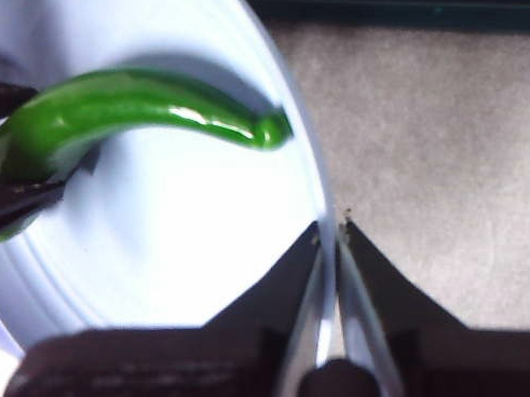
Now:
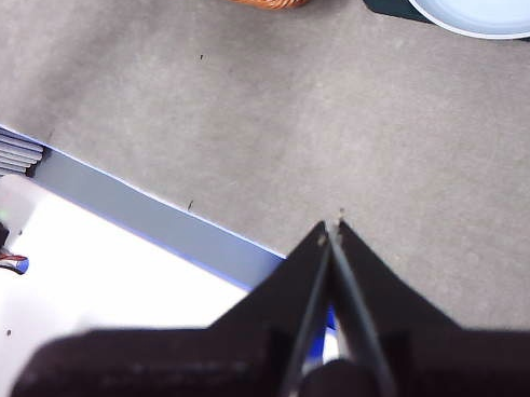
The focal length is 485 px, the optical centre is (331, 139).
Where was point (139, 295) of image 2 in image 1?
out of view
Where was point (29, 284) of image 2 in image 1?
out of view
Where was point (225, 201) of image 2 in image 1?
hidden
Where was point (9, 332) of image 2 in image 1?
out of view
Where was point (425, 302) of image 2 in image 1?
on the gripper
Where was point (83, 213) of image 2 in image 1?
out of view
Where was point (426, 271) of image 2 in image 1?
out of view
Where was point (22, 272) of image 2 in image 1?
out of view
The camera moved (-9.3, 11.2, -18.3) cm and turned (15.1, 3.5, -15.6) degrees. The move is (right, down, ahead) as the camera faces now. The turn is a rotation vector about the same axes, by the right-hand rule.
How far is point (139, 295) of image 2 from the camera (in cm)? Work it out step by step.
Match in image 1: out of view, so can't triangulate
Estimated depth ≈ 47.5 cm
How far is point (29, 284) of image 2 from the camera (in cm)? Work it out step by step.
Match in image 1: out of view, so can't triangulate
Estimated depth ≈ 52.9 cm
